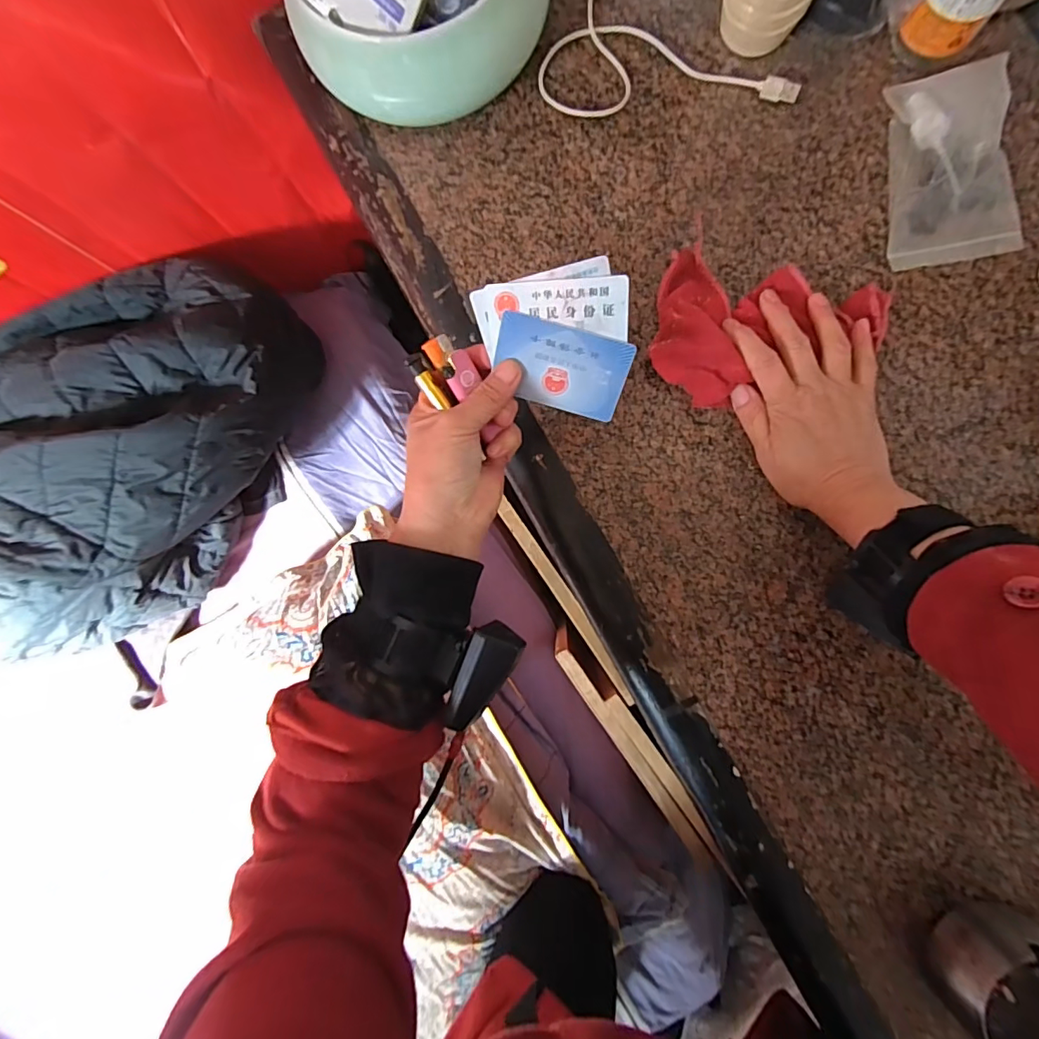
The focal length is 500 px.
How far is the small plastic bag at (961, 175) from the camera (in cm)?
38.8
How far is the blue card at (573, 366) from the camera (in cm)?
32.6
